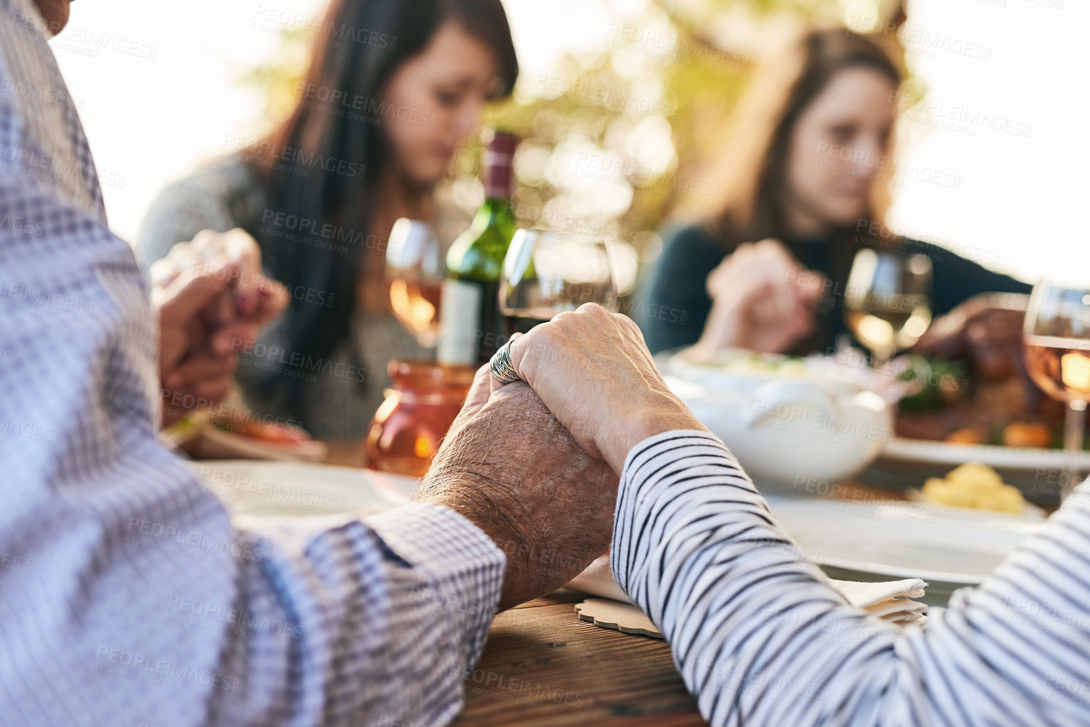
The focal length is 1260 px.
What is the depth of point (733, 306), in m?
1.93
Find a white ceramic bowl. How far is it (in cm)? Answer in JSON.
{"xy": [785, 418], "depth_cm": 108.7}
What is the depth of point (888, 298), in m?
1.72
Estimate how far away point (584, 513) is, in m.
0.83
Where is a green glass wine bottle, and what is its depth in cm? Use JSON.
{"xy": [478, 265], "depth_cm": 122.0}
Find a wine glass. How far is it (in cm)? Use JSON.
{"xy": [415, 278], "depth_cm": 134.9}
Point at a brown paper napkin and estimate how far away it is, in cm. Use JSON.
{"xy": [636, 621], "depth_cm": 80.6}
